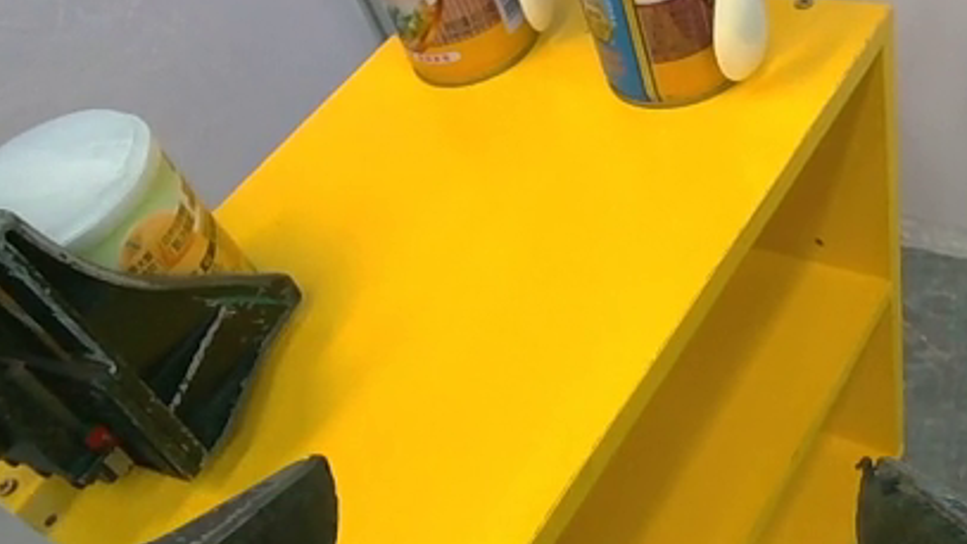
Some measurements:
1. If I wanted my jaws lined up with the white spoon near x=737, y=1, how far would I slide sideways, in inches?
2.0 in right.
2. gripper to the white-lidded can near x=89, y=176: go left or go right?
Left.
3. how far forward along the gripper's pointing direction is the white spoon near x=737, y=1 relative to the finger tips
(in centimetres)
23.4 cm.
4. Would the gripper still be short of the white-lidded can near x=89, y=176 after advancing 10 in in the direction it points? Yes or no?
No.
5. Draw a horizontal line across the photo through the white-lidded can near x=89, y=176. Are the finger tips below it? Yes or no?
Yes.
